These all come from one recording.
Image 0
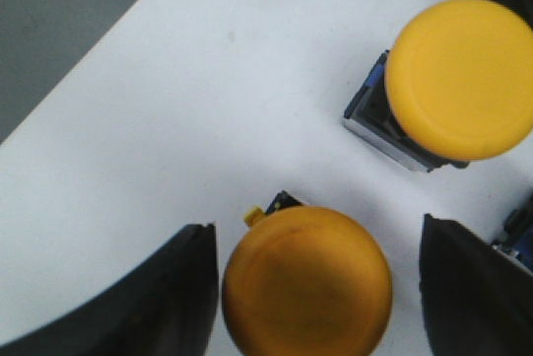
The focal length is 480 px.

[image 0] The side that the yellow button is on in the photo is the right.
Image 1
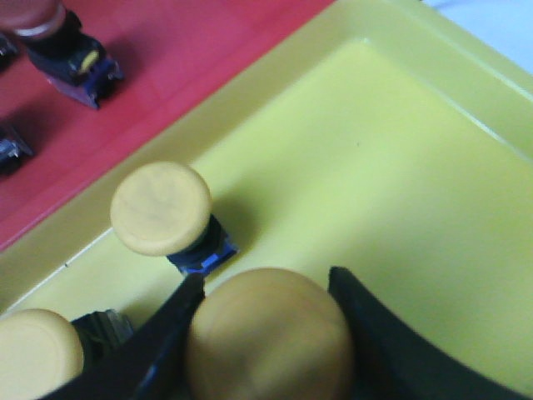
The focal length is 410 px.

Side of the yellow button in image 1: left.
